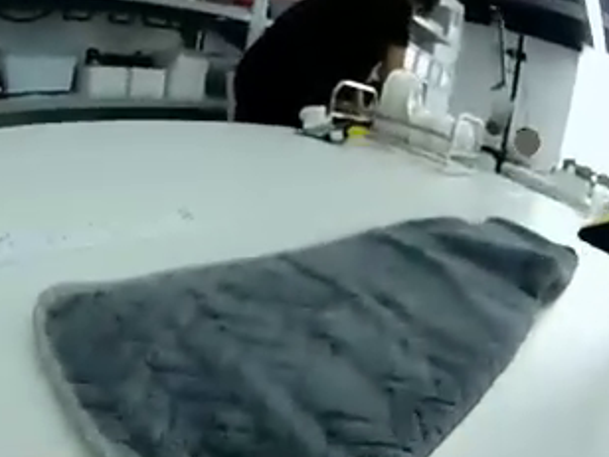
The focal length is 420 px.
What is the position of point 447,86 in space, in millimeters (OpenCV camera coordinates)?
(1738, -1674, 4560)

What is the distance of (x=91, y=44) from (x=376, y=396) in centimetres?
265.4

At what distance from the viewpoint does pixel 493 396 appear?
8.76 inches

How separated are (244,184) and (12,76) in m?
1.89

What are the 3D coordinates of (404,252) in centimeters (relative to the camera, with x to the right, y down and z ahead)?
(9.1, 1.9, 37.6)

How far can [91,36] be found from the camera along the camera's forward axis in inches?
84.46

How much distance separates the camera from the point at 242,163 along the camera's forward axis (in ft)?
2.03

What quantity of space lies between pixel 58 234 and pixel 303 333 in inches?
8.02

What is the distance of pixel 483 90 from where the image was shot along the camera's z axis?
5006mm

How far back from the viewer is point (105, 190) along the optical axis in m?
0.40

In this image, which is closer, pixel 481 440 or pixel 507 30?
pixel 481 440

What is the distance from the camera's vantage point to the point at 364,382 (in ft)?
0.65

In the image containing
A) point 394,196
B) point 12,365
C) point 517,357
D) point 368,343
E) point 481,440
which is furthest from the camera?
point 394,196

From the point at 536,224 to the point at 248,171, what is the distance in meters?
0.64

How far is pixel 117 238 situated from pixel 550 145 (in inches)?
228.81

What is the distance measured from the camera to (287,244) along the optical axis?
0.36 metres

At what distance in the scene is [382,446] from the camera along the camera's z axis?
16.0 cm

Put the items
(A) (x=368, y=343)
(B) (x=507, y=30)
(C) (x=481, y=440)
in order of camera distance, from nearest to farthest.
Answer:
(C) (x=481, y=440) < (A) (x=368, y=343) < (B) (x=507, y=30)

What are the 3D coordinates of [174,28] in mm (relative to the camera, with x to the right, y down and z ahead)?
(-791, -1386, 2543)

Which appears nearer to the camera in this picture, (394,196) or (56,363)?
(56,363)

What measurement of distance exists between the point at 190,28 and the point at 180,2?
2.635ft

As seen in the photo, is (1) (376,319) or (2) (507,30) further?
(2) (507,30)

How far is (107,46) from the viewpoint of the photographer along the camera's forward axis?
88.54 inches
